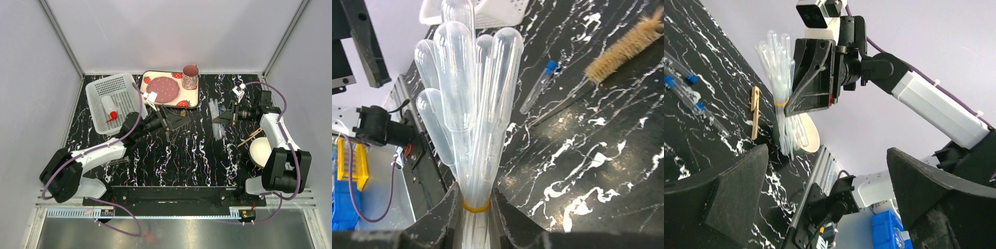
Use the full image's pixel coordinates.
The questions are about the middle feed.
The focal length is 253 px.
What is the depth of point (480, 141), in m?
0.104
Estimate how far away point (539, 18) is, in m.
0.422
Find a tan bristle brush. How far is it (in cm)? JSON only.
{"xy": [628, 46], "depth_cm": 27.9}
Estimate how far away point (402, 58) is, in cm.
84.5
